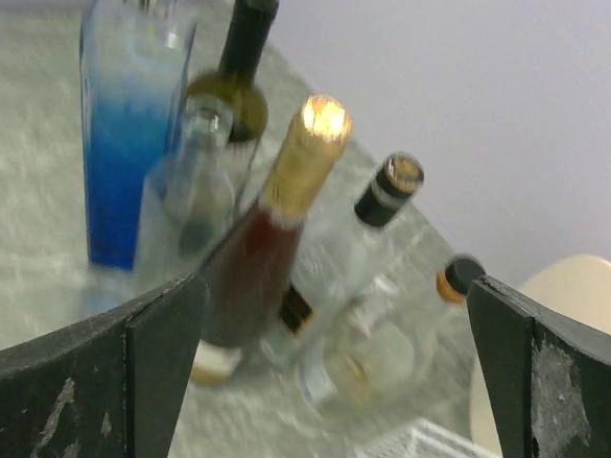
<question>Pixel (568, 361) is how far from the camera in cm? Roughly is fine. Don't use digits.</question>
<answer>Eight centimetres</answer>
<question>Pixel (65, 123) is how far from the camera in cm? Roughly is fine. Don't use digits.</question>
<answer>Fifty-six centimetres</answer>
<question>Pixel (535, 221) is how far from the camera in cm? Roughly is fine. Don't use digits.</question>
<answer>Fifty-six centimetres</answer>
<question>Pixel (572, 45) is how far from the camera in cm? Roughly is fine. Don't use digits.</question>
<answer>Forty-seven centimetres</answer>
